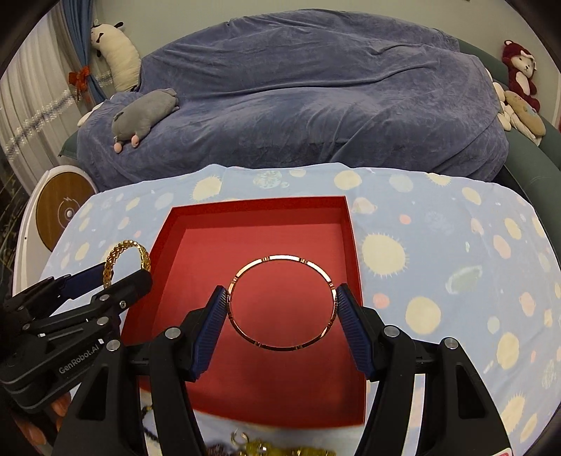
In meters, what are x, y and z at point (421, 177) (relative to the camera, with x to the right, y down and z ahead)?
(0.259, -0.108, 0.333)

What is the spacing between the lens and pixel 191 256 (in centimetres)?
28.6

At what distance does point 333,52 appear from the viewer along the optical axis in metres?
0.775

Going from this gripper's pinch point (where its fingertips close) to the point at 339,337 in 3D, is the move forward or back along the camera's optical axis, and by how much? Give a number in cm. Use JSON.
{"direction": "forward", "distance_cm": 6.7}

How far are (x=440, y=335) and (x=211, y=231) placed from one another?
0.331m

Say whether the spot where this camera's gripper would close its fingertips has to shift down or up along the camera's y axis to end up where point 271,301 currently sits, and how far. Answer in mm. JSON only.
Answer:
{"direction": "down", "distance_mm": 36}

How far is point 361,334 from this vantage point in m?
0.076

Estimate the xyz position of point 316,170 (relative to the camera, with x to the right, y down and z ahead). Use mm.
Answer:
(62, -116, 371)

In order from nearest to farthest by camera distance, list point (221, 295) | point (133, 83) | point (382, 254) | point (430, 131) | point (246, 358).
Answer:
point (221, 295), point (246, 358), point (382, 254), point (430, 131), point (133, 83)

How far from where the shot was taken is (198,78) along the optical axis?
958mm

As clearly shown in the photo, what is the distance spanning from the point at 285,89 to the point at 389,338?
1086mm

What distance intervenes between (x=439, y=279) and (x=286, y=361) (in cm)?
20.4

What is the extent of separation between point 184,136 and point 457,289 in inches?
38.07

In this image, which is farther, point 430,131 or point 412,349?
point 430,131

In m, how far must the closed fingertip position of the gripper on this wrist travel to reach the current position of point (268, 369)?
0.112

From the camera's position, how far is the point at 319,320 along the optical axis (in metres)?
0.212

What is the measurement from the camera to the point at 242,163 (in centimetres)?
79.7

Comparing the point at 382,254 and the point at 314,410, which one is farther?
the point at 382,254

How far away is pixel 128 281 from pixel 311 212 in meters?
0.221

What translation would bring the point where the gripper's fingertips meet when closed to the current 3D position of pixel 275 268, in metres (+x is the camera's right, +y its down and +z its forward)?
(-0.009, 0.003, 0.130)

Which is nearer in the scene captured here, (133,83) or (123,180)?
(123,180)

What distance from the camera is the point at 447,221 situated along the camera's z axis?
0.265 metres

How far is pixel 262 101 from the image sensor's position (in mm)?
780

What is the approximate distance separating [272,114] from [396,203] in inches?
23.99

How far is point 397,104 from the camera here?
665mm

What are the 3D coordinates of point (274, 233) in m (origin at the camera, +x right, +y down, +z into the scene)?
(-0.010, -0.003, 0.292)

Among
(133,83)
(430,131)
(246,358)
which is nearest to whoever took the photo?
(246,358)
